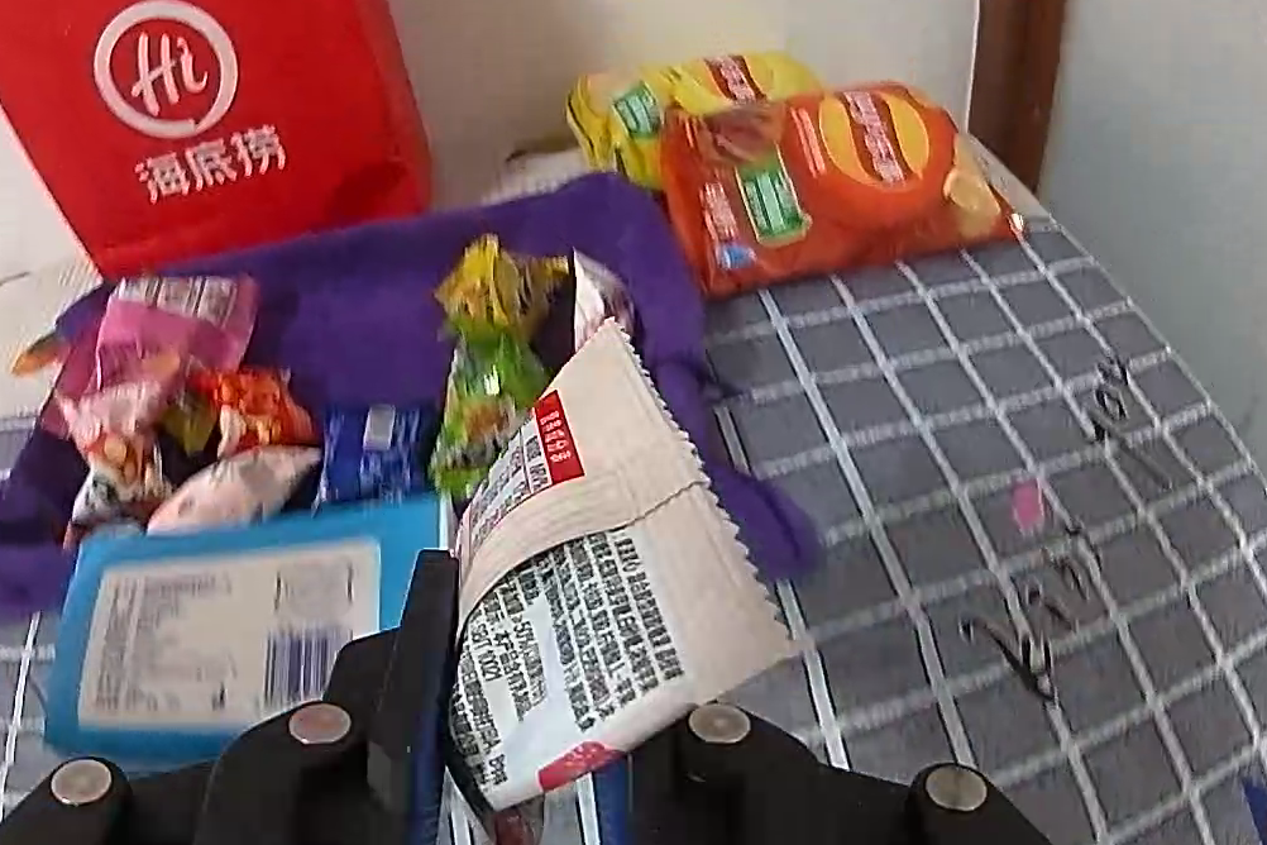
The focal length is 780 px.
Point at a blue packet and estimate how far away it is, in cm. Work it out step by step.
Position in the image: (373, 450)
Endpoints: (323, 456), (429, 456)
Size in pixels = 429 - 323 = 106 px
True size ≈ 4.8 cm
Depth = focal length × true size / size in pixels = 780 × 4.8 / 106 = 35.3 cm
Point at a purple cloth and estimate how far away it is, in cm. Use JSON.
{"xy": [345, 313], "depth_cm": 42.5}
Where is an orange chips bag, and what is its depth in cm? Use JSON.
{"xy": [844, 176], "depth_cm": 36.9}
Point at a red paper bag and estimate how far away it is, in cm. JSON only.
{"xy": [183, 39], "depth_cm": 35.4}
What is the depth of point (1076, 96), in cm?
46.4
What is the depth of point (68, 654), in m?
0.236
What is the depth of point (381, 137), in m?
0.417
